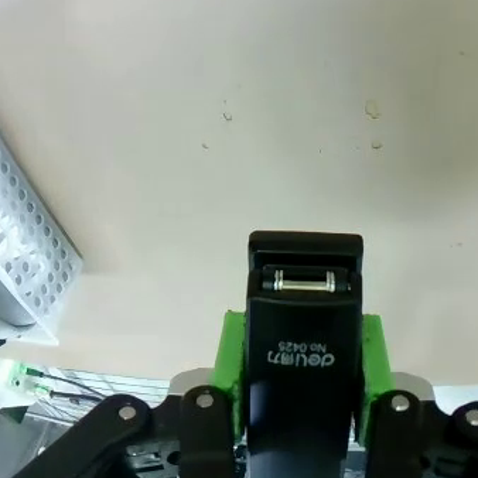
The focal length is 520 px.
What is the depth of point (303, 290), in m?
0.122
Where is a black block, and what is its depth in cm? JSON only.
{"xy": [304, 300], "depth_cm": 11.7}
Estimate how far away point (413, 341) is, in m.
0.366
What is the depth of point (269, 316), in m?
0.118
